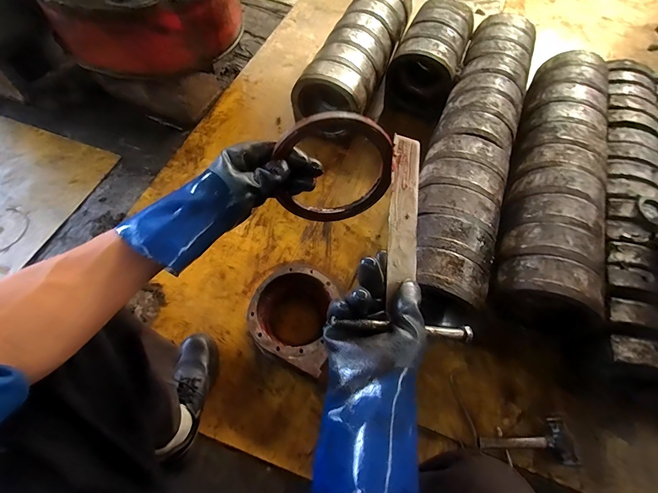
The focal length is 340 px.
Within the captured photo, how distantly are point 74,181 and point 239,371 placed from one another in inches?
29.24

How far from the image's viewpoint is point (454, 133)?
2.974 feet

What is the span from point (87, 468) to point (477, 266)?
713 millimetres

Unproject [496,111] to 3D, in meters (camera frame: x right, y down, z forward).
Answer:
(0.453, -0.365, 0.920)

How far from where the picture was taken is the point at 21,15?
0.970m

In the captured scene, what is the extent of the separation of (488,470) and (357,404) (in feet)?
0.539

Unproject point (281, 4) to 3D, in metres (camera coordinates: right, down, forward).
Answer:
(-0.210, -1.067, 1.498)

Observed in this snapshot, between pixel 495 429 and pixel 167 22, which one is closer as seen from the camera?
pixel 495 429

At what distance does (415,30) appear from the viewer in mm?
1096

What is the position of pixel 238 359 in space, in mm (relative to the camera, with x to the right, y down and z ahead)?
(-217, 271, 817)

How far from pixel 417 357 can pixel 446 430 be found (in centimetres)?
54.7

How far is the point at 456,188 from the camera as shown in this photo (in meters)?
0.803

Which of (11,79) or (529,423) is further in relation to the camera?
(11,79)

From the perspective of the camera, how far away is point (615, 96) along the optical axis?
3.437ft

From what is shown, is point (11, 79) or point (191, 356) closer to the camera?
point (191, 356)

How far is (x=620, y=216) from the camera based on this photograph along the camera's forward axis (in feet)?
2.810

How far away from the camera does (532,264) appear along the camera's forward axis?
73.6cm

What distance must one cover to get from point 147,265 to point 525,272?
72.2cm

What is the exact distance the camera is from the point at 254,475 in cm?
70.5

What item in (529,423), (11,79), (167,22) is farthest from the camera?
(11,79)

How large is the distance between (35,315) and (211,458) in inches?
22.02

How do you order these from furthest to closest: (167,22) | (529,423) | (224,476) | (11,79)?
(11,79), (167,22), (529,423), (224,476)

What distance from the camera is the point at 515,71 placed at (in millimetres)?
1000
